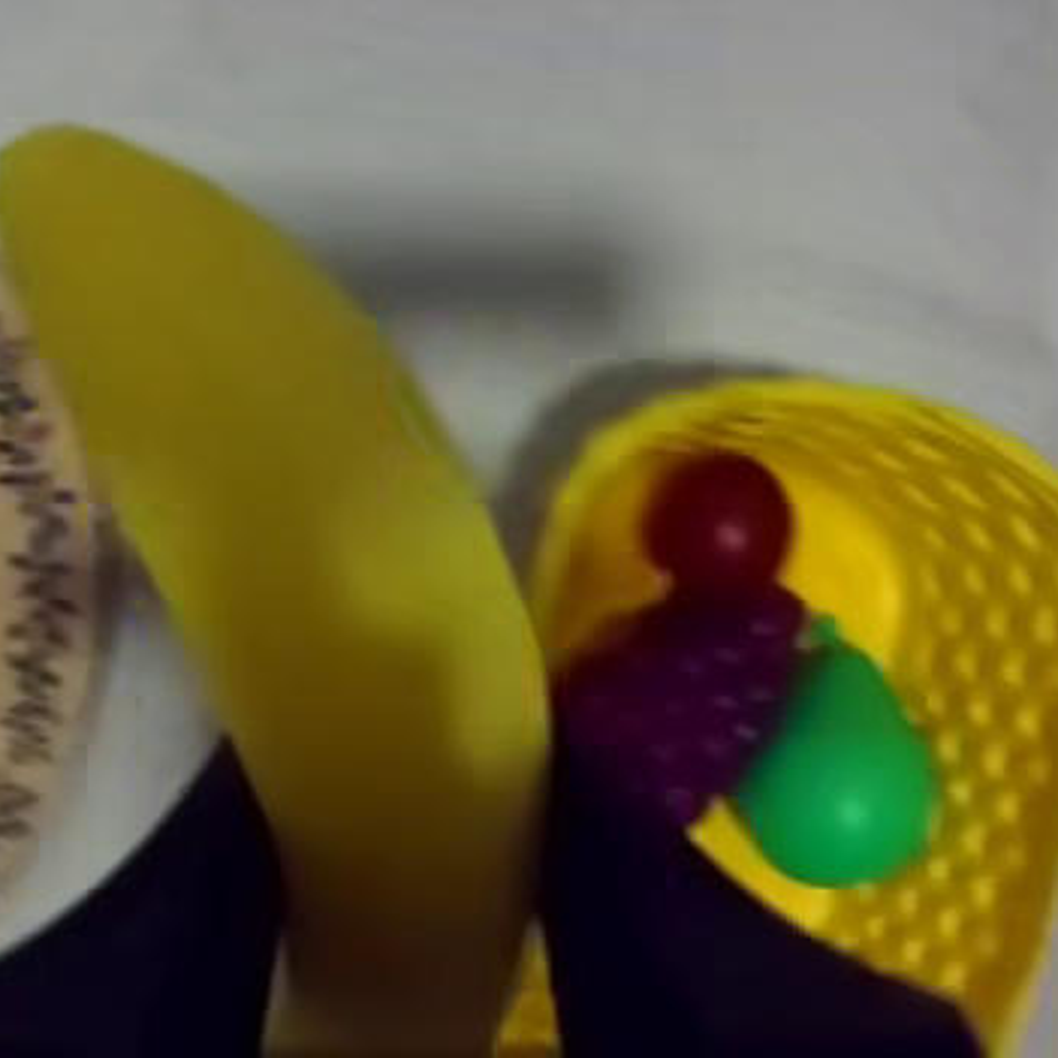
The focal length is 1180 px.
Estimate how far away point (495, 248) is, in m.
0.391
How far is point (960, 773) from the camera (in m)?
0.360
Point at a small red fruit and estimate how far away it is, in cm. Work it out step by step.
Location: (721, 519)
Edges: (643, 521), (791, 521)
Span in pixels = 791 - 643 = 148 px
Actual span ≈ 4.6 cm
Depth = focal length × actual span / span in pixels = 1180 × 4.6 / 148 = 36.7 cm
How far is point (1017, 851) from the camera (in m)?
0.326
